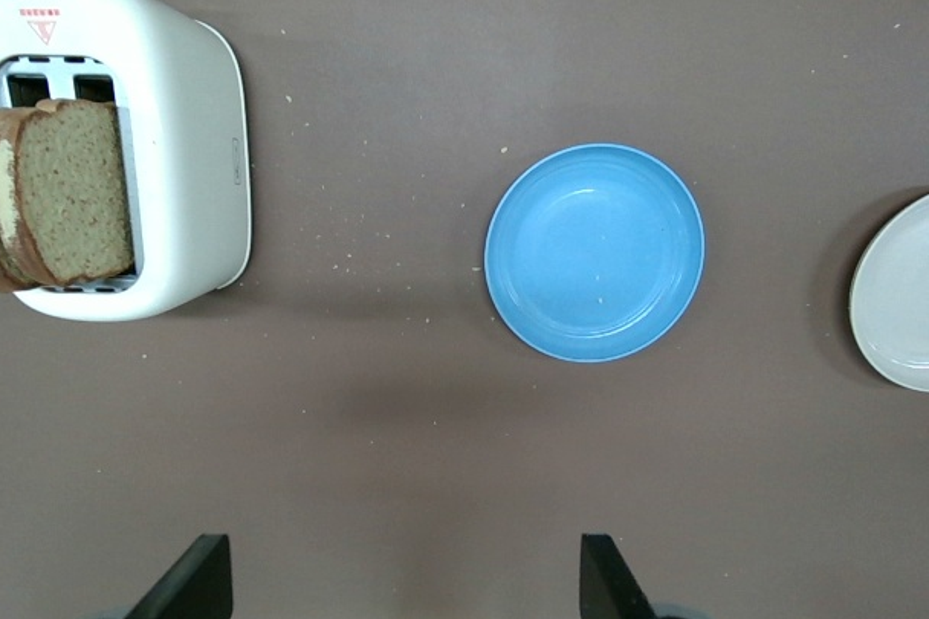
In the tool frame, the up-or-down offset from the tool line to the slice located at (54, 156) is 14.2 centimetres up.
The end effector reaches the blue plate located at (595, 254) with its fingertips after moving 14.9 centimetres right, 9.1 centimetres up and 39.6 centimetres forward.
Along where the gripper points, the separation between its tips and the slice located at (54, 156) is 18.4 centimetres.
Horizontally, the slice located at (54, 156) is offset from the gripper to the left.
